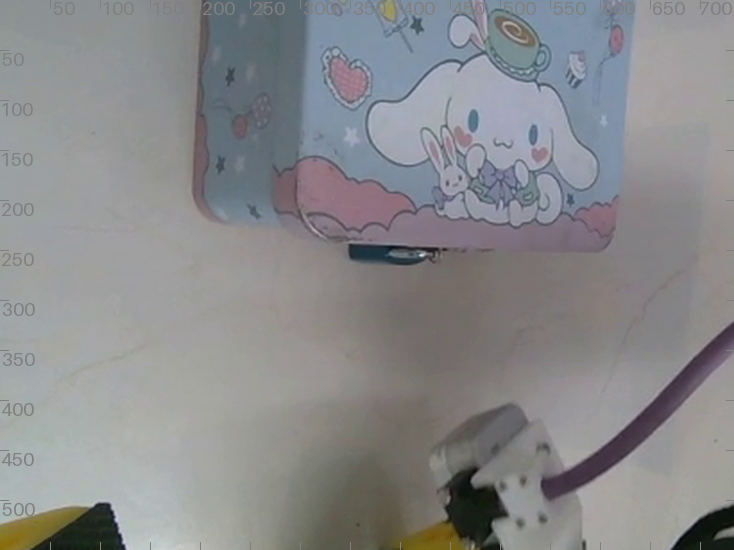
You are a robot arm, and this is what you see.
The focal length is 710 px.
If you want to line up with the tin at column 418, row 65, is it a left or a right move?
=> Left.
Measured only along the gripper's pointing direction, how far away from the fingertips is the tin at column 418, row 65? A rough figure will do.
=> 17 cm.
